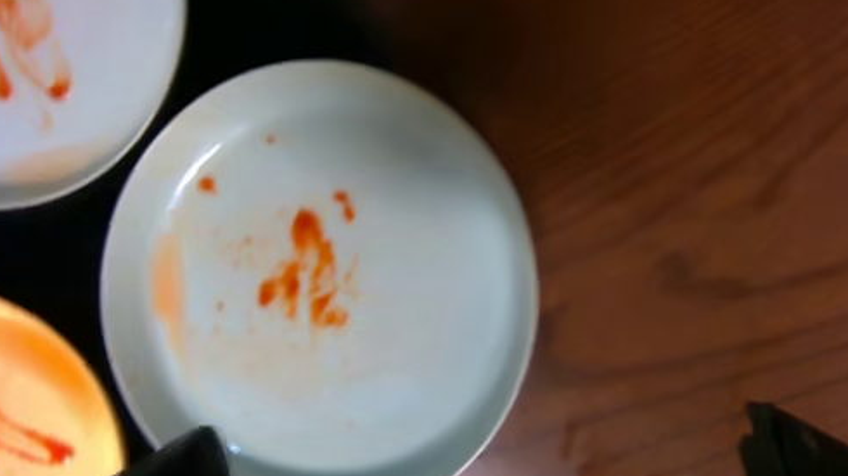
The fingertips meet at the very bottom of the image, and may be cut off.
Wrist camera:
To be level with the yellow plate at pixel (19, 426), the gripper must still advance 0.122 m.
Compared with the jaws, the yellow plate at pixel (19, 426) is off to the left.
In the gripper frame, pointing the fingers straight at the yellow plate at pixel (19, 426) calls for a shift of 0.203 m left and 0.102 m down.
